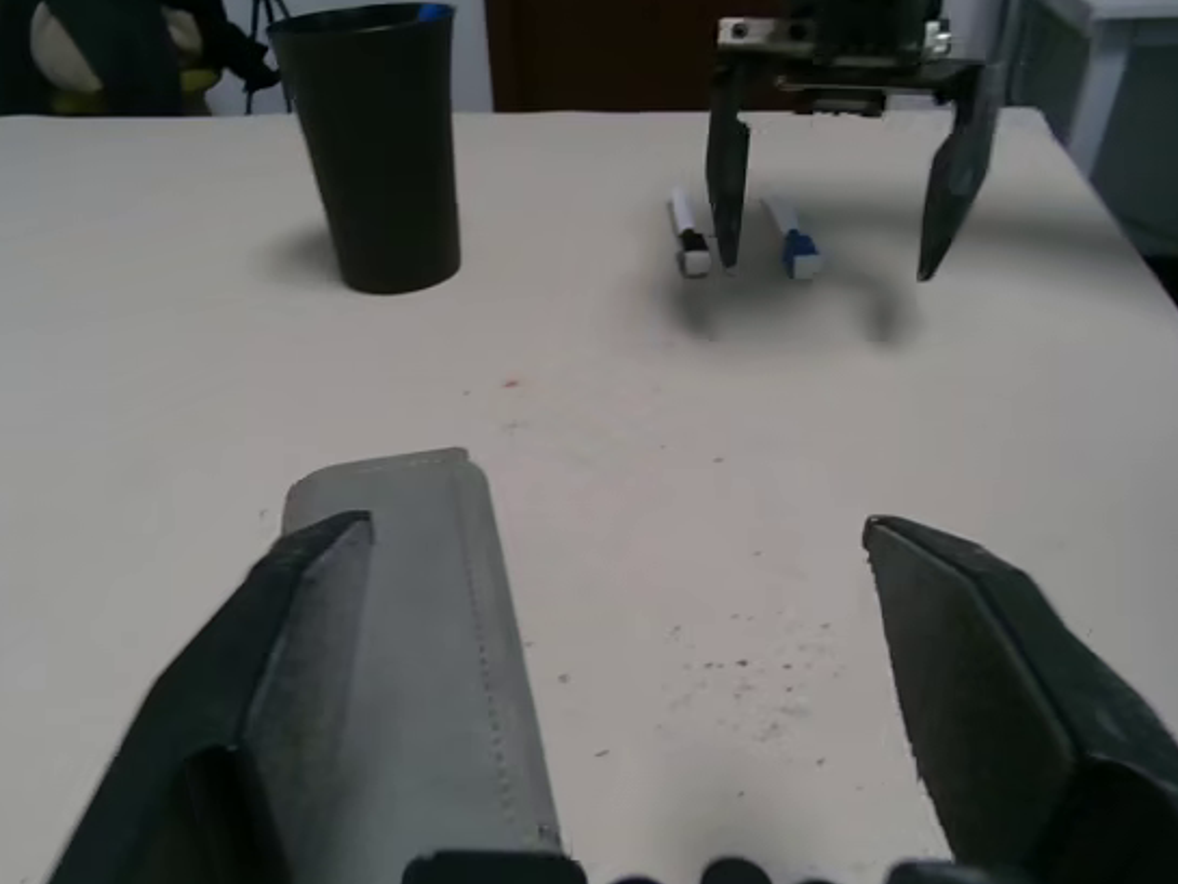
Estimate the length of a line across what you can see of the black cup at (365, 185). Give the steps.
Physical span ≈ 13.3 cm
Edges: (360, 8), (368, 291)
Span in pixels = √((368 − 360)² + (291 − 8)²) = 283 px
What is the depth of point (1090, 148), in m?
1.22
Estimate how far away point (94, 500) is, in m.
0.28
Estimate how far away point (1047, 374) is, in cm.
29.8
